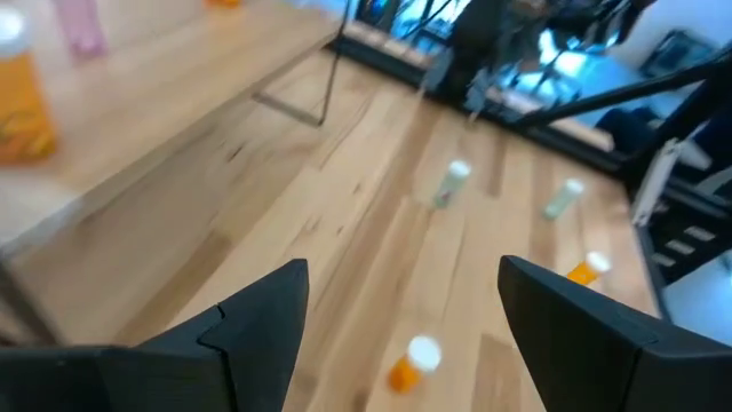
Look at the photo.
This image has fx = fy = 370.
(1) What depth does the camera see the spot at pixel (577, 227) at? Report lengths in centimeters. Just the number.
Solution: 55.7
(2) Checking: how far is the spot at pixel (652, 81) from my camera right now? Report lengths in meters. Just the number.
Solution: 0.594
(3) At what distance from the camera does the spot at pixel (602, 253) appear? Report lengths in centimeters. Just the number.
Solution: 53.0
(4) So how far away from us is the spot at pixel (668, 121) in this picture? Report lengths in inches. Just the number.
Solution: 24.5
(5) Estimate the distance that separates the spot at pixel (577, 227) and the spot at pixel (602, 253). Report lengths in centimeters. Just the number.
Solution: 5.0
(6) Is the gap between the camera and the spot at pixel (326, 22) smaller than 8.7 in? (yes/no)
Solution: no
